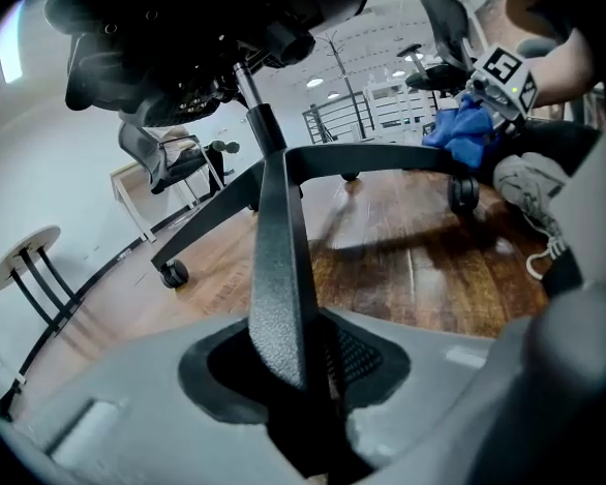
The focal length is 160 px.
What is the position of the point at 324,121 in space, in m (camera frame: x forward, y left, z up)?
(3.347, -0.575, 3.077)

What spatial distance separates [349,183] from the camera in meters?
0.502

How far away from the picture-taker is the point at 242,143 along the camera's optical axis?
2.809m

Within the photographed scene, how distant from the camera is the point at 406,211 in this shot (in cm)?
27.2

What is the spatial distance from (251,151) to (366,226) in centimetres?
358.8

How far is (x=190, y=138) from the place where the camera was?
0.933 m

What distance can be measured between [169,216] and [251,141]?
7.789ft

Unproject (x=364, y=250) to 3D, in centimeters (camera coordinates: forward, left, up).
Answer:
(23.2, -9.4, -1.3)

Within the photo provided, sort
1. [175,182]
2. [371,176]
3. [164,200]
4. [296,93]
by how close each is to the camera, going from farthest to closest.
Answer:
[296,93]
[164,200]
[175,182]
[371,176]

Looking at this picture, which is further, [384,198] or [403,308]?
[384,198]

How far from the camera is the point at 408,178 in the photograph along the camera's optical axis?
39.0 centimetres

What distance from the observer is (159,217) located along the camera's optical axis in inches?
67.98

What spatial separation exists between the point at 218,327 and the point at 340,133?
4.172 m

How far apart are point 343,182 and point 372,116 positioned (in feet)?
8.341

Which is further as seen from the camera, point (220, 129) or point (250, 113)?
point (220, 129)

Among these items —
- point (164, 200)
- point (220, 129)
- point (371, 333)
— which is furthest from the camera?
point (220, 129)

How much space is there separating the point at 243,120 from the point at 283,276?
4020mm

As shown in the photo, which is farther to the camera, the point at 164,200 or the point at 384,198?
the point at 164,200

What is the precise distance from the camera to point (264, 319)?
80mm

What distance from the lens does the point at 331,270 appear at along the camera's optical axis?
0.732ft

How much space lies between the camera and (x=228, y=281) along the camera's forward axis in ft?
0.910

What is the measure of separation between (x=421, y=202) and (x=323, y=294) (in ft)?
0.918

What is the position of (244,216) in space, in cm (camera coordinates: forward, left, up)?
(58.2, 22.9, 10.1)
